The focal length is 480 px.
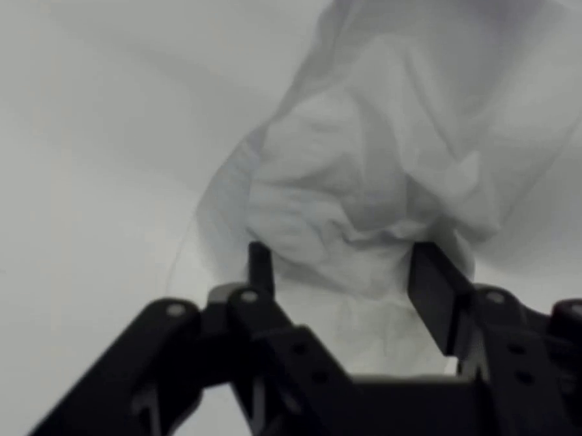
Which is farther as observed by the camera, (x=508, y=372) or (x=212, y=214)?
(x=212, y=214)

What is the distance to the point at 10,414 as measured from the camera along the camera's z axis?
0.250 metres

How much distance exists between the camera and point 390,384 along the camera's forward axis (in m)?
0.097

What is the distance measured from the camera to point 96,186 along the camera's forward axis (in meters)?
0.201

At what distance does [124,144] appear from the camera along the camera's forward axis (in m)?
0.193

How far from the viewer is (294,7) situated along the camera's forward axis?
167 millimetres

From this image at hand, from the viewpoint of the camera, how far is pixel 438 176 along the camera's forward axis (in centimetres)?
15.3

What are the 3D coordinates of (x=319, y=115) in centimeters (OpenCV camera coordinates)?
(0.9, -3.3, 15.7)

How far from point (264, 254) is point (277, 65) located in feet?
0.230

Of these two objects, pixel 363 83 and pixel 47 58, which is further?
pixel 47 58

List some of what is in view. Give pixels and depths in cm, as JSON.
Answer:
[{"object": "tabletop", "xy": [47, 241], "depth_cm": 21.4}, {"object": "cloth", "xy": [379, 170], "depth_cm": 15.3}]

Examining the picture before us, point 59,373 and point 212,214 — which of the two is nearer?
point 212,214

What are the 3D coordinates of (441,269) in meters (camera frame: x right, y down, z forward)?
(0.045, 0.015, 0.148)

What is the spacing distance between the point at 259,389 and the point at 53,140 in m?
0.153

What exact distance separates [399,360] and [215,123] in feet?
0.363

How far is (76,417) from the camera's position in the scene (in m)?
0.081

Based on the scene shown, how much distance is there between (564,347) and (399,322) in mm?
57

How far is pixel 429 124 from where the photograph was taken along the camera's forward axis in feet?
0.504
